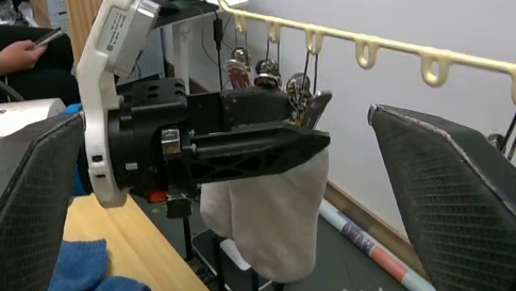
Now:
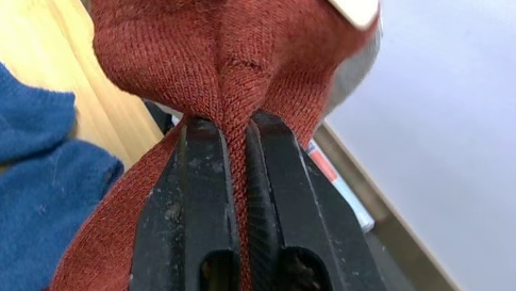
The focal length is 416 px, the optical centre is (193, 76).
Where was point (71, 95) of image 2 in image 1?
[104, 241]
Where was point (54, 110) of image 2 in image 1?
[93, 256]
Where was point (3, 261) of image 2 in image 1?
out of view
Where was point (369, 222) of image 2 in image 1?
out of view
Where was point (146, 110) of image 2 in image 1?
[165, 240]
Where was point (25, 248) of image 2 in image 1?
out of view
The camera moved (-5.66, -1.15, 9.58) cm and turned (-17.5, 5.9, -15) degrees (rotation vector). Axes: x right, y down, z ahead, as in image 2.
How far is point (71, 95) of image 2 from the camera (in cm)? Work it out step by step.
Same point in image 1: (104, 241)
Lens distortion: small
With the camera's turn undone = (104, 241) rotated by (17.5, -5.9, 15) degrees = (42, 78)
Disparity in x = 42 − 71 = -29 px
Pixels from centre = 42 − 193 = -151 px
Depth = (focal length × move right − pixels from centre × move ahead) / disparity = (416 × (-5.66) − (-151) × 9.58) / (-29) = (-2354.56 − (-1446.58)) / (-29) = -907.98 / (-29) = 31.3 cm
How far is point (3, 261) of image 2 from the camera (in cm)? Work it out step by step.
Same point in image 1: out of view, so can't triangulate
Estimated depth ≈ 22.9 cm
